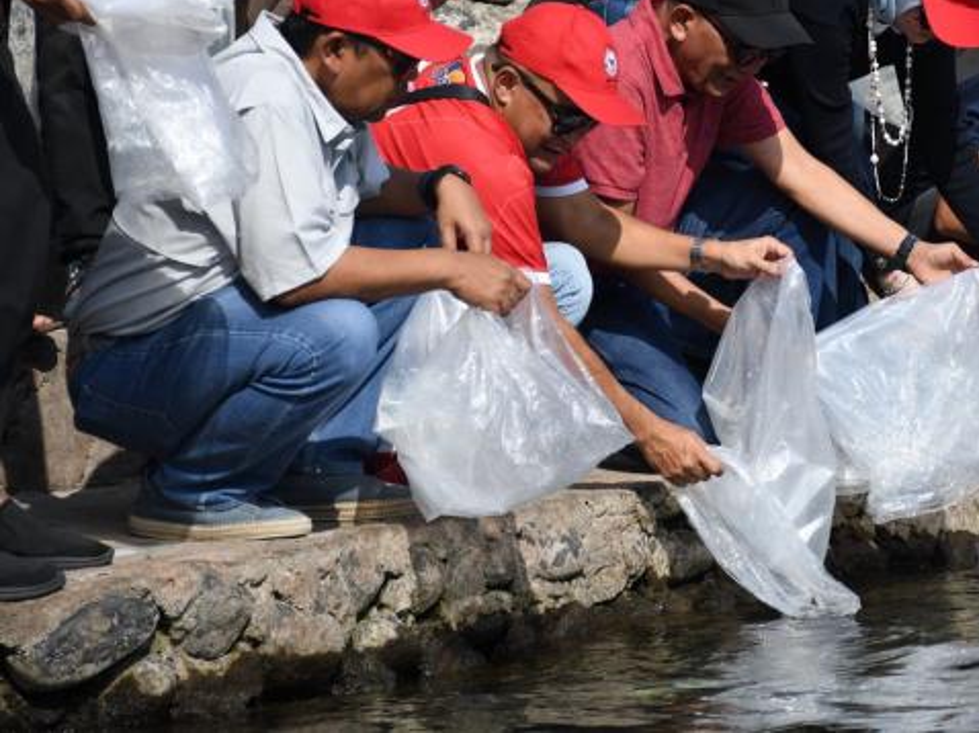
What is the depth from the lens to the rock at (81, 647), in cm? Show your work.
Opposite edges: (18, 685), (156, 603)
Actual span across the view ≈ 23.9 cm
Span in pixels = √((156 - 18)² + (685 - 603)²) = 161 px
Focal length ≈ 4430 px
Depth = focal length × actual span / span in pixels = 4430 × 23.9 / 161 = 657.6 cm
